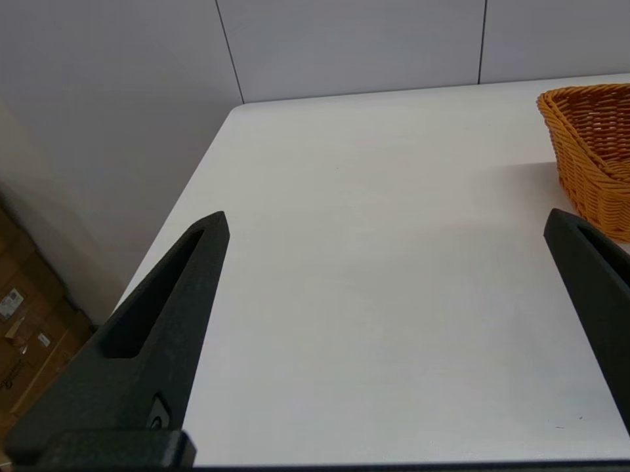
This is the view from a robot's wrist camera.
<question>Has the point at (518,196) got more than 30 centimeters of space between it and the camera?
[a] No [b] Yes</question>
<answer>b</answer>
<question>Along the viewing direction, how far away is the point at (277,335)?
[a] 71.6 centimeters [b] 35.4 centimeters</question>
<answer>b</answer>
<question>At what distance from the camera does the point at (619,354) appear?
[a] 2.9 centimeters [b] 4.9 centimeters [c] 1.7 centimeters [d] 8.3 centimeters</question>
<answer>d</answer>
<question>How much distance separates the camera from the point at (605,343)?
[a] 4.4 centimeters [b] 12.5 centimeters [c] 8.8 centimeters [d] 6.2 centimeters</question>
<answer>c</answer>
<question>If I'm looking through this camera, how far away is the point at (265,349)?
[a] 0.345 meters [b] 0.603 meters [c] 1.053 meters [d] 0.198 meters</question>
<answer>a</answer>
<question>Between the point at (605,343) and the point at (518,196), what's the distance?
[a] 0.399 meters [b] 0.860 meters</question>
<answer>a</answer>
